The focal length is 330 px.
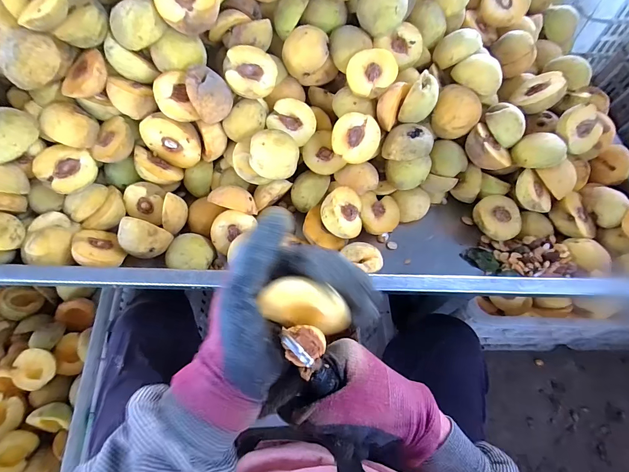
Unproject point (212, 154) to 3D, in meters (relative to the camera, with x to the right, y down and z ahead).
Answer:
(-0.139, -0.111, 0.447)

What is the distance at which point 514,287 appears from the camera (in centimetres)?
41.1

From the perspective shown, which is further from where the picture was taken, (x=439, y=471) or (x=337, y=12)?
(x=337, y=12)

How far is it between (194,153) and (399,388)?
380 millimetres

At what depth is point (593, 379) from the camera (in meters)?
0.792

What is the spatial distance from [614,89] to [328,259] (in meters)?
0.815

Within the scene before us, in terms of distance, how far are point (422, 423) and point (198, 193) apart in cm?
40.3

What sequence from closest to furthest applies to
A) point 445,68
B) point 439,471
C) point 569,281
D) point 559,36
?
point 439,471 → point 569,281 → point 445,68 → point 559,36

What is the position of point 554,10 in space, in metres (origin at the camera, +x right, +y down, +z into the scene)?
(0.401, -0.377, 0.548)

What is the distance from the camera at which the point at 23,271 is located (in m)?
0.394

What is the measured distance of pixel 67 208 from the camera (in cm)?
43.9

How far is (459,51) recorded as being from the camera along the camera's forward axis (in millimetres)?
455

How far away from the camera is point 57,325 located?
594 mm

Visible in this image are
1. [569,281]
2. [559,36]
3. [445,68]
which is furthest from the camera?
[559,36]

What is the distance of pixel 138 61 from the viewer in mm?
410

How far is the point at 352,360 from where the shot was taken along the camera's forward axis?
266mm

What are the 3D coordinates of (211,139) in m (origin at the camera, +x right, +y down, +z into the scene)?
(-0.136, -0.128, 0.433)

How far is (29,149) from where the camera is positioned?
414mm

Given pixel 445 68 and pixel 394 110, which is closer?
pixel 394 110

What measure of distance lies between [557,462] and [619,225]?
1.816ft

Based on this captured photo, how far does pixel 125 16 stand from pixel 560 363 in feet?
3.557

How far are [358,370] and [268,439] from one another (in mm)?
257

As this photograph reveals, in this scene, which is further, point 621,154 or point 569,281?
point 621,154
